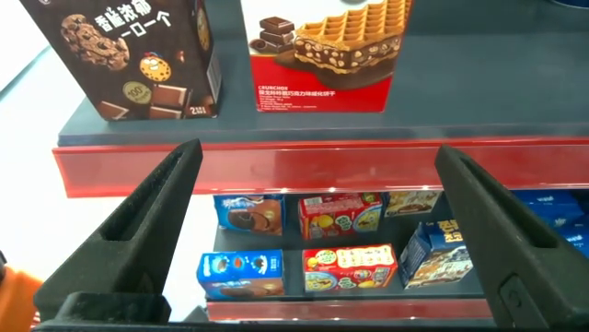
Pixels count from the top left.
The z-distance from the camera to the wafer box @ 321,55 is 18.1 cm.
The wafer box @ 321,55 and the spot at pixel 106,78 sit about 13.6 cm from each other.
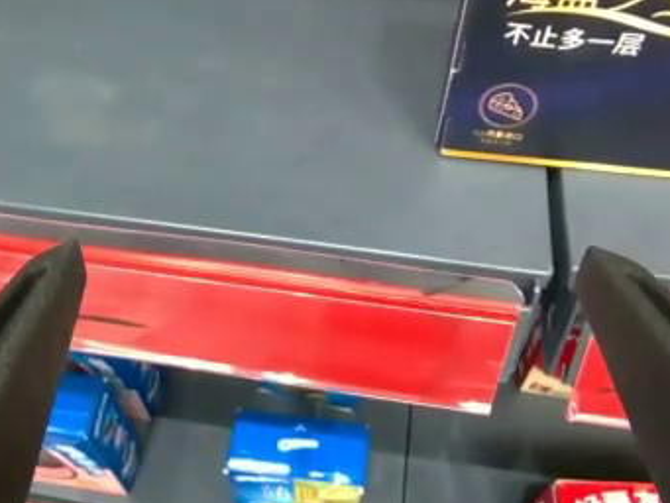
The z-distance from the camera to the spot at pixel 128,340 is 21.6 cm.
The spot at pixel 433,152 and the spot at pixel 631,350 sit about 12.8 cm from each other.
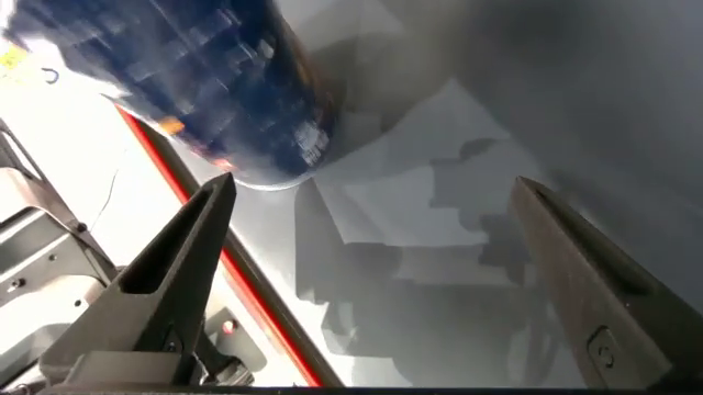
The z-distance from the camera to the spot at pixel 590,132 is 18.6 cm.
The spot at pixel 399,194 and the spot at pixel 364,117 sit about 5.0 cm from each other.
